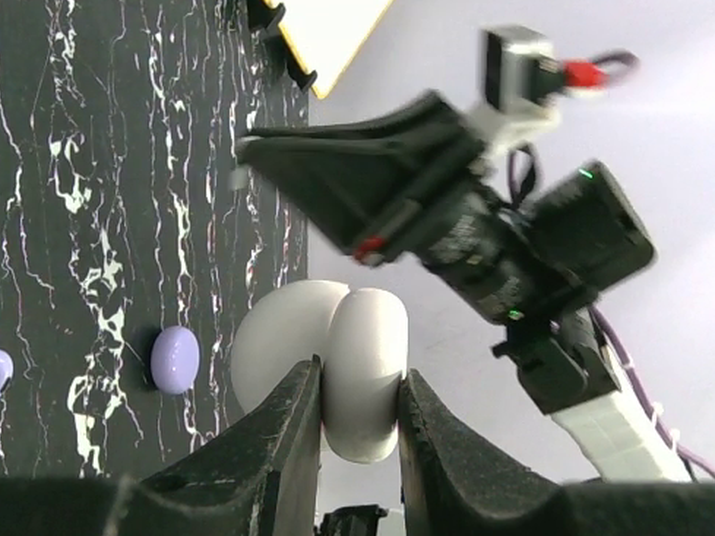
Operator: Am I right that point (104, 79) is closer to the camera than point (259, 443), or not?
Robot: nope
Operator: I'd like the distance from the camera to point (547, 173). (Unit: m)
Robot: ~0.815 m
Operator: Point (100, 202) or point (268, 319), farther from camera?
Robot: point (100, 202)
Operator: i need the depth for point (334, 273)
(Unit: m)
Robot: ~0.865 m
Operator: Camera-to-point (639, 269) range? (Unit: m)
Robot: ~0.350 m
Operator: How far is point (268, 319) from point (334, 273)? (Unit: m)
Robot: ~0.698 m
